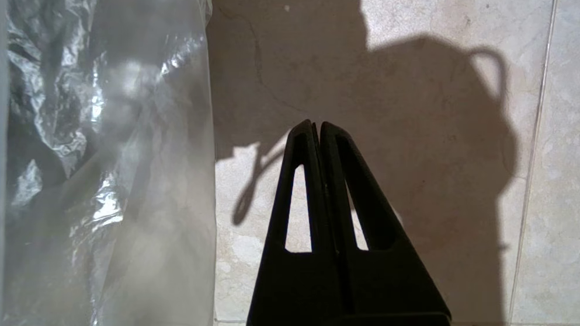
[request] whats closer to the camera the spot at pixel 499,316 or the spot at pixel 351,55
[reply] The spot at pixel 351,55.
[request] whats closer to the camera the spot at pixel 247,55 or the spot at pixel 257,231
[reply] The spot at pixel 247,55.
[request] whats closer to the camera the spot at pixel 285,25 or the spot at pixel 251,253
[reply] The spot at pixel 285,25.
[request] From this vantage point, how far off is the spot at pixel 540,203, in centimeters?
[reply] Roughly 33.9 centimetres.
